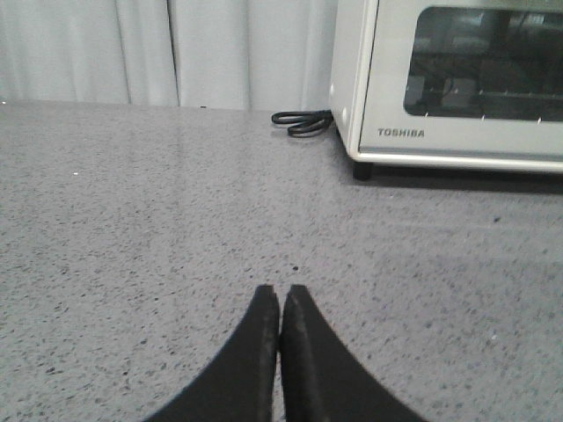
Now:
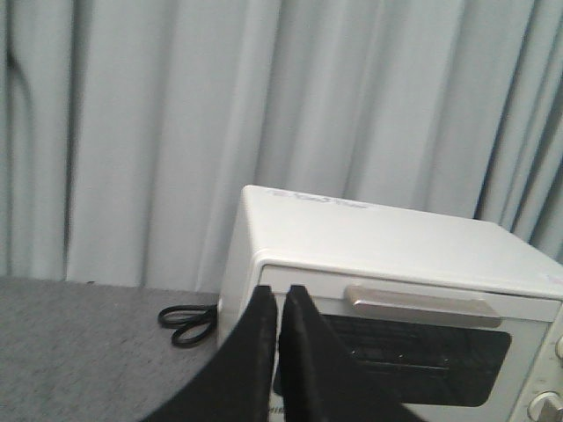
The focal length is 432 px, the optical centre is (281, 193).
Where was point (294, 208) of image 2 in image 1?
out of view
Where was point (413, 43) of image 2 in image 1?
out of view
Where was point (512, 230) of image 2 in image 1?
out of view
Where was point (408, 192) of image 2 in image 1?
out of view
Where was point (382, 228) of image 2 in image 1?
out of view
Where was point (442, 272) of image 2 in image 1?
out of view
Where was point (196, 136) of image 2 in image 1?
out of view
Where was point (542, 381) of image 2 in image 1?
out of view
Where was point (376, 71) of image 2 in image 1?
out of view
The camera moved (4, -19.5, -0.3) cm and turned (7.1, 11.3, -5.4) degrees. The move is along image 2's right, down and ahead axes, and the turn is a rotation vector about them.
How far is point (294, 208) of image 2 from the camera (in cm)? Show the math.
In image 1: out of view, so can't triangulate
Depth ≈ 48.0 cm
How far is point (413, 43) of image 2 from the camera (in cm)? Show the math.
In image 1: out of view, so can't triangulate
Depth ≈ 61.8 cm
